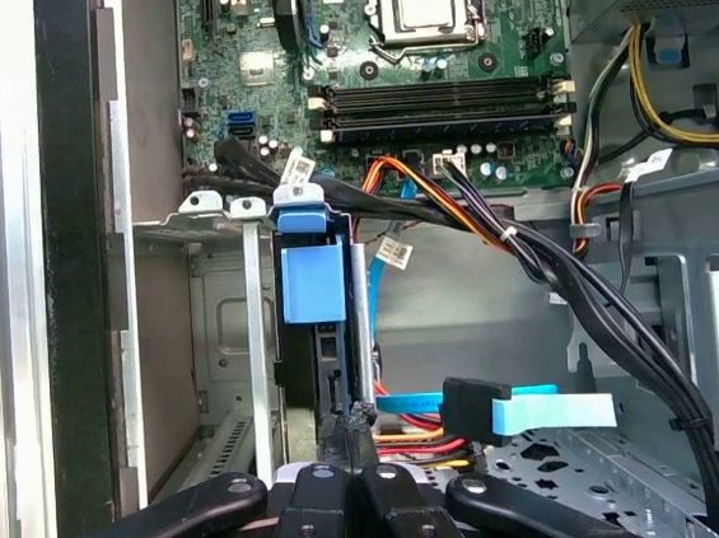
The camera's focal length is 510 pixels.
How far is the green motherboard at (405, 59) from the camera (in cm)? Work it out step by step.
Actual span ≈ 24.6 cm
Endpoints: (180, 59), (566, 59)
Apparent span = 566 − 180 = 386 px
Distance from the camera = focal length × actual span ÷ apparent span = 510 × 24.6 ÷ 386 = 32.5 cm
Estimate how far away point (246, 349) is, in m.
0.329
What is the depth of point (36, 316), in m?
0.337
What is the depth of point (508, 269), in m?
0.333
